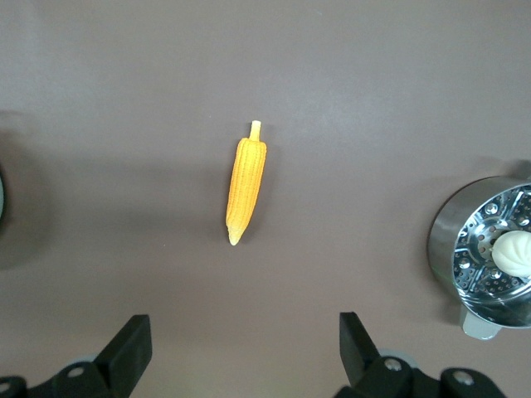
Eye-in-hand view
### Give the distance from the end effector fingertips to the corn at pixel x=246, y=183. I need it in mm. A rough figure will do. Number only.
360

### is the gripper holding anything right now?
no, it's empty

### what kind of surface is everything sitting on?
a plain greyish flat surface

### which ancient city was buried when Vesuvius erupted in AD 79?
Pompeii

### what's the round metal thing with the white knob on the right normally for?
probably cooking or steaming food

